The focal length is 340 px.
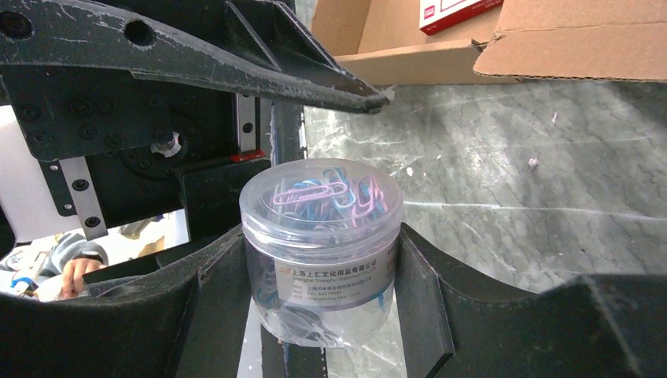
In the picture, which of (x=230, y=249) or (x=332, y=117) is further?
(x=332, y=117)

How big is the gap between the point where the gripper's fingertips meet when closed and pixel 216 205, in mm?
74

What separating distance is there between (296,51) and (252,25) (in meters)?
0.022

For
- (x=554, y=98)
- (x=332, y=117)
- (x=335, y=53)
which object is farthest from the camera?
(x=332, y=117)

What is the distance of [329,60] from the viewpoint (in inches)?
5.21

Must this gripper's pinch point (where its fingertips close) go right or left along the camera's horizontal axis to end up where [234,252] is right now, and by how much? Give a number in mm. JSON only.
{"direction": "left", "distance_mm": 30}

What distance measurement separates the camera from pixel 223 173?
182 mm

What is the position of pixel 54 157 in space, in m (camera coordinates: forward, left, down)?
(0.130, 0.110, -0.011)

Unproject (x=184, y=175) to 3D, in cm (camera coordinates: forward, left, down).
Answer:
(17.0, 7.8, -0.6)

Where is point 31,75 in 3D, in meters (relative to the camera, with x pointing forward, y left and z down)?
(0.115, 0.105, -0.038)

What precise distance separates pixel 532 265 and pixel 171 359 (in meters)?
0.198

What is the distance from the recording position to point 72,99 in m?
0.125

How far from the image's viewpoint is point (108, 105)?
13.4 centimetres

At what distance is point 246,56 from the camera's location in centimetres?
12.7

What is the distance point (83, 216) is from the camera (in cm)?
16.0

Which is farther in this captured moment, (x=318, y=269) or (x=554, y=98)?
(x=554, y=98)

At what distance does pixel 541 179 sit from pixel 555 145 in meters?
0.022

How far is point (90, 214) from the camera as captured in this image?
16.1 cm

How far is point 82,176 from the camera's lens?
0.508 ft

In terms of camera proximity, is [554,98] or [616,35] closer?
[616,35]

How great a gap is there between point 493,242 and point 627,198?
0.242 feet

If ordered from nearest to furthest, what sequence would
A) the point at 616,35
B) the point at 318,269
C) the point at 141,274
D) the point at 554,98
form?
the point at 318,269, the point at 616,35, the point at 141,274, the point at 554,98

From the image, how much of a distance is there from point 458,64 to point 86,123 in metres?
0.201

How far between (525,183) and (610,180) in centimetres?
4.3

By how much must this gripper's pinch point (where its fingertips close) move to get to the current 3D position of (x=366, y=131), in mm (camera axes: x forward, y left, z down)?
(181, -31, -73)

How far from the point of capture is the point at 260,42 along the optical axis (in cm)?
12.6

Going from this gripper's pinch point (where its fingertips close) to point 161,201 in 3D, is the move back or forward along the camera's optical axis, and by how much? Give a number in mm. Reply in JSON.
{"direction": "forward", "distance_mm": 34}
